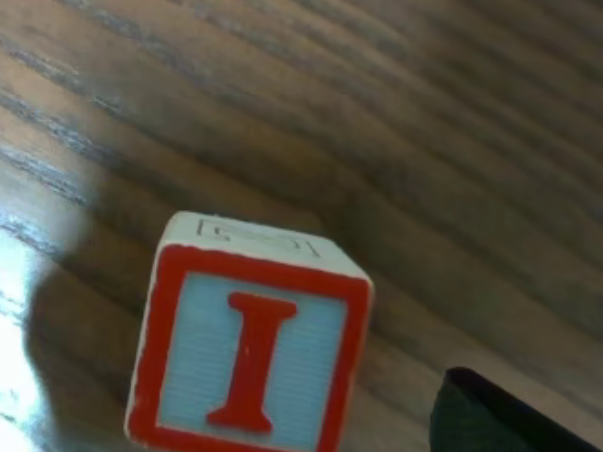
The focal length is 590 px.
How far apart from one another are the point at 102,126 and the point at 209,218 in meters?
0.027

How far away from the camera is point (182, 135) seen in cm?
10.7

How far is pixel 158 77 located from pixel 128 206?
0.025 metres

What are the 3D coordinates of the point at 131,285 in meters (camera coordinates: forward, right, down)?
(0.110, -0.033, 0.012)

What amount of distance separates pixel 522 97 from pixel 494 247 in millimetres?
28

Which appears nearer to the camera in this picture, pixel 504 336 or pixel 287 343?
pixel 287 343

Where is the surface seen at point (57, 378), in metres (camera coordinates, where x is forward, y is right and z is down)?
(0.110, -0.048, 0.030)

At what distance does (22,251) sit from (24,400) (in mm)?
30

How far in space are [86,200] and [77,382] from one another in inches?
1.41

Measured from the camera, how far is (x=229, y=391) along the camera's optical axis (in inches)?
3.26

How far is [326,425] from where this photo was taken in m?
0.086

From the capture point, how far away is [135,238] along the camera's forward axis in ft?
0.357

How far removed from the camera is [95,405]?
112 mm

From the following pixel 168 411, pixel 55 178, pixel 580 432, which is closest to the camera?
pixel 168 411

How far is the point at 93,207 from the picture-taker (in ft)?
0.351

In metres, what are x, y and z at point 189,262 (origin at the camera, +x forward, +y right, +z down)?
(0.079, -0.015, 0.005)

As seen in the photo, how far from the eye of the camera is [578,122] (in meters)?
0.118

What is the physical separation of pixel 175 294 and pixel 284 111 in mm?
45

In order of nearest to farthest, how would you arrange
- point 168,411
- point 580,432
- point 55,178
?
point 168,411 < point 55,178 < point 580,432

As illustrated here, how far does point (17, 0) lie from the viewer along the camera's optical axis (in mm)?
99

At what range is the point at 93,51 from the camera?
0.103 meters

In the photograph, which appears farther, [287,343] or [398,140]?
[398,140]

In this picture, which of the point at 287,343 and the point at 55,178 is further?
the point at 55,178
